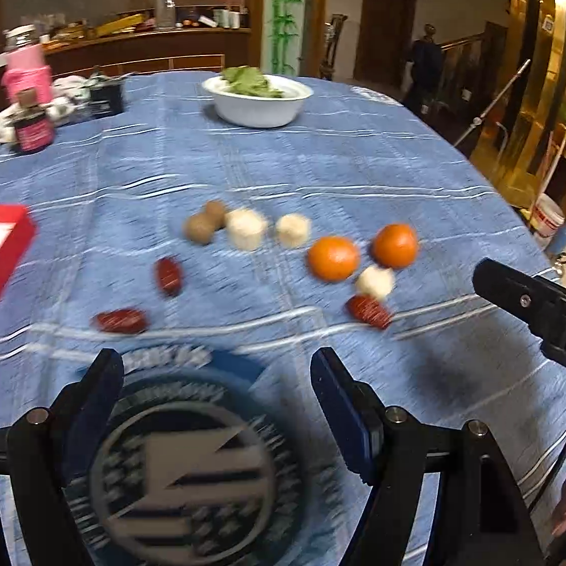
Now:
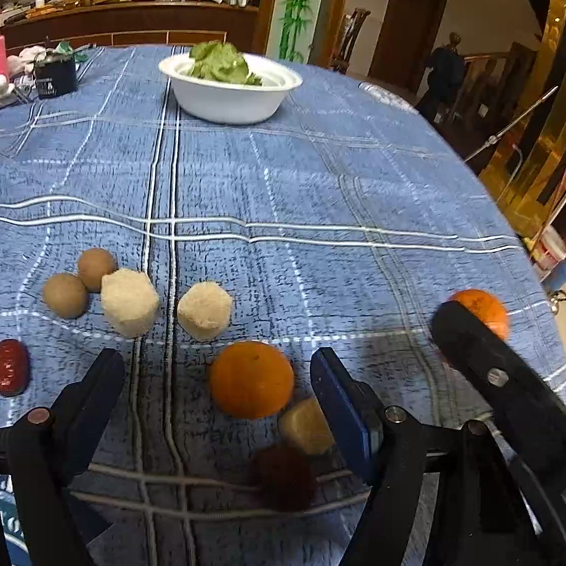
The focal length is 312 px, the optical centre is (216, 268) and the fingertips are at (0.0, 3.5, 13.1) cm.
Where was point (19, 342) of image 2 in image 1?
[172, 262]
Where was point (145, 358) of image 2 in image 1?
[263, 260]
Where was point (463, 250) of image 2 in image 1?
[449, 197]
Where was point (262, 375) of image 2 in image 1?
[340, 248]
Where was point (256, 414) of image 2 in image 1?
[341, 278]
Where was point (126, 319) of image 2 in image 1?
[249, 234]
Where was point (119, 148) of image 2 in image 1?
[189, 147]
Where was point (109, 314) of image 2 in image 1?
[235, 234]
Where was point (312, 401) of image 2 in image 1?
[372, 267]
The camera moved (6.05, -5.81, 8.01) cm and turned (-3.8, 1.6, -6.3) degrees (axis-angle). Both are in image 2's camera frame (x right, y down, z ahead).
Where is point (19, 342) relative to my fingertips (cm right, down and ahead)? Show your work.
Same point in image 1: (172, 262)
Lens distortion: too large to triangulate
Depth by eye ≈ 12.3 cm
Right of the camera ≈ -9.3 cm
Down from the camera ≈ 3.5 cm
Offset = (right, down, depth) - fingertips = (-9.3, 3.5, 12.3) - (0.0, 3.5, 13.1) = (-9.3, 0.0, -0.8) cm
Would closing now pinch that exact spot? no
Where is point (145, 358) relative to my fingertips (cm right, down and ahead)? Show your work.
Same point in image 1: (263, 260)
Lens distortion: small
Without the rotation = (263, 260) rotated by (3.8, -1.6, 6.3) degrees = (256, 244)
Parallax in y = 244 - 358 = -114 px
Pixels from centre = 244 - 268 = -24 px
Depth = (focal length × move down - pixels from centre × move ahead) / parallax = (312 × (-5.81) - (-24) × 8.01) / (-114) = (-1812.72 - (-192.24)) / (-114) = -1620.48 / (-114) = 14.2 cm
Right of the camera ≈ -3.4 cm
Down from the camera ≈ 4.3 cm
Offset = (right, down, depth) - fingertips = (-3.4, 4.3, 14.2) - (0.0, 3.5, 13.1) = (-3.4, 0.8, 1.1) cm
Would closing now pinch that exact spot? maybe
